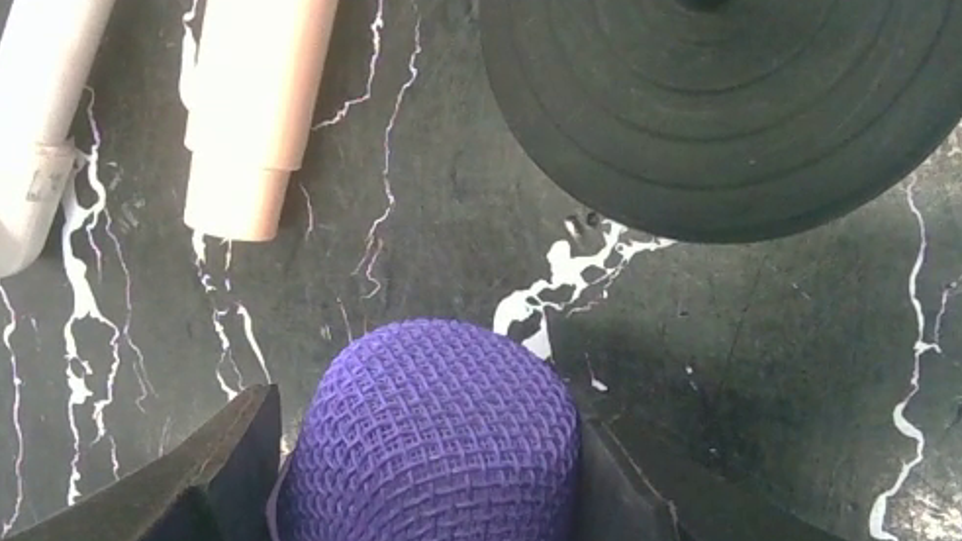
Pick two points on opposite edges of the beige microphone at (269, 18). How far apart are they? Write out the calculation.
True size ≈ 3.1 cm
Edges: (207, 5), (329, 32)
Size in the image = √((329 − 207)² + (32 − 5)²) = 125 px
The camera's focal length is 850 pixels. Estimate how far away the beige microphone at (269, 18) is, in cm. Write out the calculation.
Depth = focal length × true size ÷ size in the image = 850 × 3.1 ÷ 125 = 21.1 cm
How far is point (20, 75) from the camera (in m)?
0.24
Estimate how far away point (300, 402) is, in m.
0.24
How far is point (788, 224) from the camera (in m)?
0.18
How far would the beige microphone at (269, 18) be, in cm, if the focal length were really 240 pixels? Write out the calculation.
Depth = focal length × true size ÷ size in the image = 240 × 3.1 ÷ 125 = 6.0 cm
